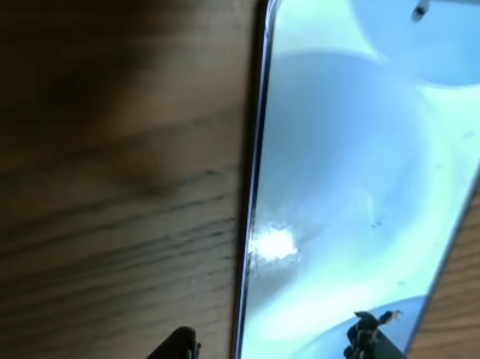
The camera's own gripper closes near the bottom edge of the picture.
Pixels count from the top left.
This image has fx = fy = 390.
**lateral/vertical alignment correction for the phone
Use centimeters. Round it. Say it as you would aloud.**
right by three centimetres, then up by six centimetres

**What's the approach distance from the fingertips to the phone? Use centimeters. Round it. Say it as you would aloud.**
three centimetres

